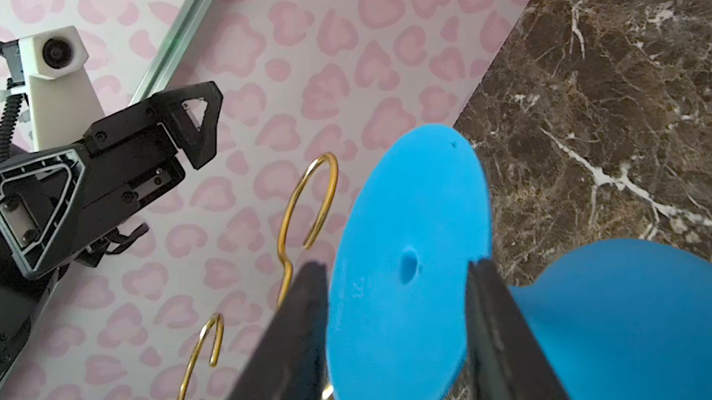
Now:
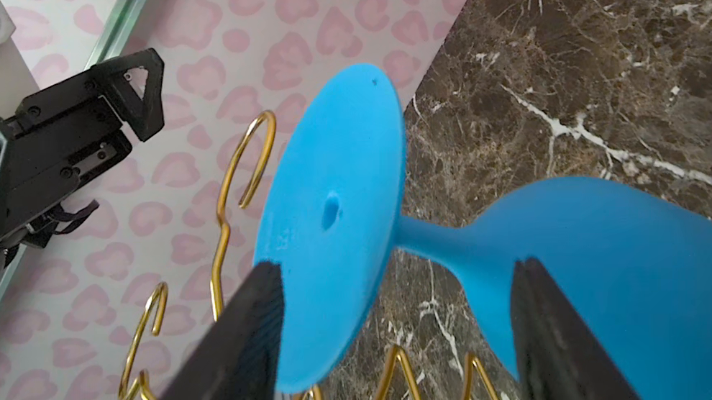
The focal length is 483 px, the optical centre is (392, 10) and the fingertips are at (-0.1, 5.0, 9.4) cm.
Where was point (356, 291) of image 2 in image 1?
[441, 355]
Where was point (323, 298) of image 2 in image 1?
[405, 350]
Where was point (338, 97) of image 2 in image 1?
[413, 153]
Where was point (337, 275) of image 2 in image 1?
[417, 332]
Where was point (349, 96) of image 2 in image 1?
[425, 154]
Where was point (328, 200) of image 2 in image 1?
[405, 253]
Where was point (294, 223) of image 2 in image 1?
[370, 272]
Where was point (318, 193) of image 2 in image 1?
[395, 246]
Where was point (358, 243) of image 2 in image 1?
[439, 300]
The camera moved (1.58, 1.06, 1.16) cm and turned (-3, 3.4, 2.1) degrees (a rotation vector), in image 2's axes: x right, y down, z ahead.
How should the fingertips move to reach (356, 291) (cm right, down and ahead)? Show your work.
Same point in image 1: (441, 355)
Lens distortion: small
Without the rotation = (441, 355) rotated by (3, -3.4, -2.1) degrees = (423, 315)
Parallax in x = 423 - 356 = 67 px
Pixels from centre = 423 - 392 = 31 px
Depth = (focal length * move right - pixels from centre * move ahead) / parallax = (483 * 1.58 - 31 * 1.16) / 67 = (763.14 - 35.96) / 67 = 727.18 / 67 = 10.9 cm
Right of the camera: about -0.8 cm
Down from the camera: about 5.9 cm
Offset = (right, down, depth) - fingertips = (-0.8, 5.9, 10.9) - (-0.1, 5.0, 9.4) = (-0.7, 0.9, 1.5) cm
Would closing now pinch that exact spot? maybe
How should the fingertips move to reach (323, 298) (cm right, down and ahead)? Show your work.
Same point in image 1: (405, 350)
Lens distortion: small
Without the rotation = (405, 350) rotated by (3, -3.4, -2.1) degrees = (388, 313)
Parallax in x = 388 - 323 = 65 px
Pixels from centre = 388 - 392 = -4 px
Depth = (focal length * move right - pixels from centre * move ahead) / parallax = (483 * 1.58 - (-4) * 1.16) / 65 = (763.14 - (-4.64)) / 65 = 767.78 / 65 = 11.8 cm
Right of the camera: about -1.7 cm
Down from the camera: about 6.6 cm
Offset = (right, down, depth) - fingertips = (-1.7, 6.6, 11.8) - (-0.1, 5.0, 9.4) = (-1.6, 1.6, 2.4) cm
Would closing now pinch that exact spot? no
